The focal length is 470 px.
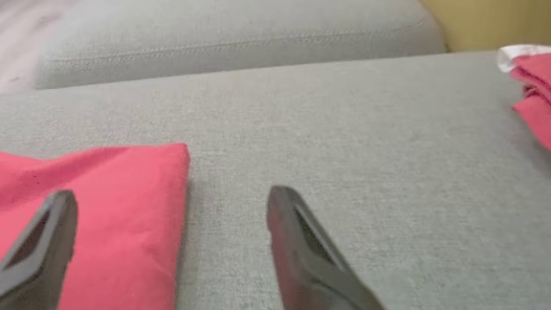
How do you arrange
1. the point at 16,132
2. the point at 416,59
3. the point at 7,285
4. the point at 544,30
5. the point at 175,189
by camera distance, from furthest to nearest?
the point at 544,30 → the point at 416,59 → the point at 16,132 → the point at 175,189 → the point at 7,285

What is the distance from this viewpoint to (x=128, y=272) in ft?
0.577

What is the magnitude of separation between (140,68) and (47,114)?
0.824 ft

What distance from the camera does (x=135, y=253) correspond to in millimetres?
182

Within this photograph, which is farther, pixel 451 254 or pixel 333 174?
pixel 333 174

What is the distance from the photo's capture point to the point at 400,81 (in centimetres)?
38.4

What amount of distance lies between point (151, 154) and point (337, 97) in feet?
0.537

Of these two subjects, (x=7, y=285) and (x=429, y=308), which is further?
(x=429, y=308)

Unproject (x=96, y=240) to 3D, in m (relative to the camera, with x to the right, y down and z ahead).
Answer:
(-0.073, 0.036, 0.183)

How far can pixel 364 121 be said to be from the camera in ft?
1.065

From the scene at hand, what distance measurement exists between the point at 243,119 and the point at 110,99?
12.3 cm

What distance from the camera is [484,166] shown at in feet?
0.929

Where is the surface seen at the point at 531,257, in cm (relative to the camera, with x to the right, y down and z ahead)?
(10.7, 4.4, 22.7)

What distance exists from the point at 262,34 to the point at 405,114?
1.024ft

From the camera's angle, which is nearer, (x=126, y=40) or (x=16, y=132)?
(x=16, y=132)

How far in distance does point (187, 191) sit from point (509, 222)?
0.155 meters

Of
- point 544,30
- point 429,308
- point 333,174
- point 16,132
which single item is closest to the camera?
point 429,308

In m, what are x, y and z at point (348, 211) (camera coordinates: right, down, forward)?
(0.035, 0.028, 0.246)

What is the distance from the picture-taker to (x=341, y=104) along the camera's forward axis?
13.65 inches

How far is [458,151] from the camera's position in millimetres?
294

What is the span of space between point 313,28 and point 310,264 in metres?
0.553

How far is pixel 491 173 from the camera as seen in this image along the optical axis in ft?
0.908

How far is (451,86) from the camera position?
0.374 m
